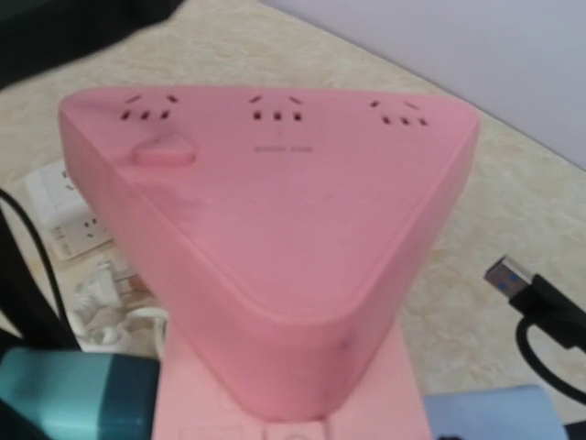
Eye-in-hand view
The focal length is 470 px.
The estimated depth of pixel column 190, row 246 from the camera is 90 mm.
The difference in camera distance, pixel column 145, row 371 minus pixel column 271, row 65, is -395 mm.
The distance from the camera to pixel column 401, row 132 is 136 mm.
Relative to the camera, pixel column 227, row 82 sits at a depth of 488 mm.
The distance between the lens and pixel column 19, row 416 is 96 mm.
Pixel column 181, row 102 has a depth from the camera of 145 mm.
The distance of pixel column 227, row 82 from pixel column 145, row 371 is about 418 mm.
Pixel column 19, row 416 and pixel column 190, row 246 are 61 mm apart.
